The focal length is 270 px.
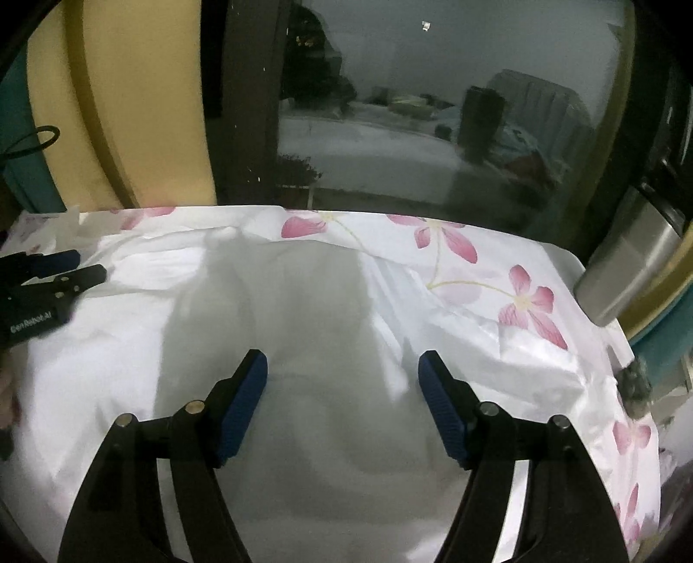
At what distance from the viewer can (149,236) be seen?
21.2 centimetres

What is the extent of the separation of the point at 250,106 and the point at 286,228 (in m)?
0.143

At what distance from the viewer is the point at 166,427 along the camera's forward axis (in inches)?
2.61

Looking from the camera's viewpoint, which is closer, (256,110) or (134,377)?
(134,377)

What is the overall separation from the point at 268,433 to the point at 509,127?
0.628 meters

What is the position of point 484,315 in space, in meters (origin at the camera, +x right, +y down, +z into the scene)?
(0.110, 0.022, 0.185)

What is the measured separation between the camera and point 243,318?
152mm

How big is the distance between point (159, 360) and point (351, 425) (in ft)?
0.378

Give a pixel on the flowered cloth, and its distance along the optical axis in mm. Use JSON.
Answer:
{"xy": [524, 299], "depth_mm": 202}

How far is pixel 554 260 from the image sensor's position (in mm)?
256

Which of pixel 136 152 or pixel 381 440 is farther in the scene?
pixel 136 152

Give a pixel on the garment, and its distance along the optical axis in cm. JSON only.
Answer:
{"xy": [303, 347], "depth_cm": 15.2}

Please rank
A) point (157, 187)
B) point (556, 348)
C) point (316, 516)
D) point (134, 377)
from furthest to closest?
1. point (157, 187)
2. point (556, 348)
3. point (134, 377)
4. point (316, 516)

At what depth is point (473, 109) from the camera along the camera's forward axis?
0.380 metres

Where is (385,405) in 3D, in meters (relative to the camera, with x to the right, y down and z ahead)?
(0.022, 0.062, 0.131)

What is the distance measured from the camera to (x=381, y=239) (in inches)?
9.16

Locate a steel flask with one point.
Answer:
[633,260]

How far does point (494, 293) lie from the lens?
20.3cm

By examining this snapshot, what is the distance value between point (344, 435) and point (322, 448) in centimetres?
1.3

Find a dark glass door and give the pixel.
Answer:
(433,130)

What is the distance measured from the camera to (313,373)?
14.0cm
